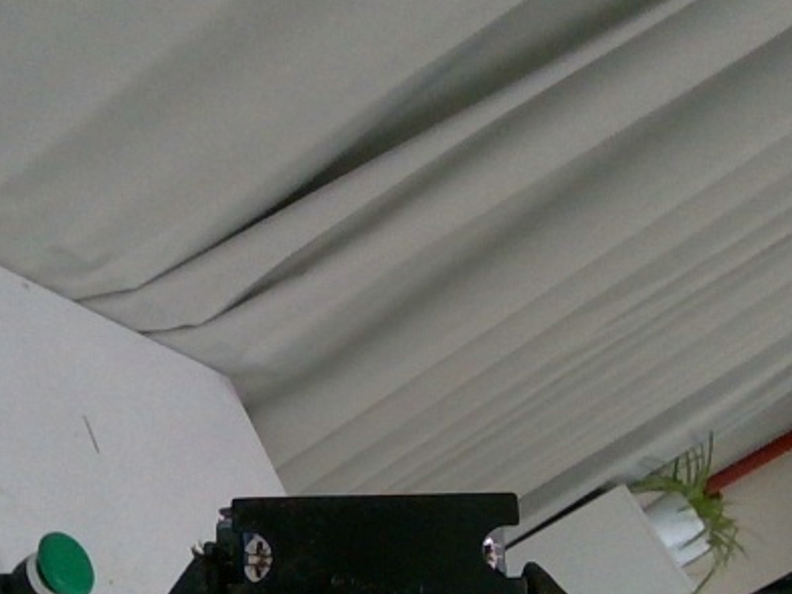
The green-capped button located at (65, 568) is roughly 4 cm across.
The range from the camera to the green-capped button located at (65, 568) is 42 cm.
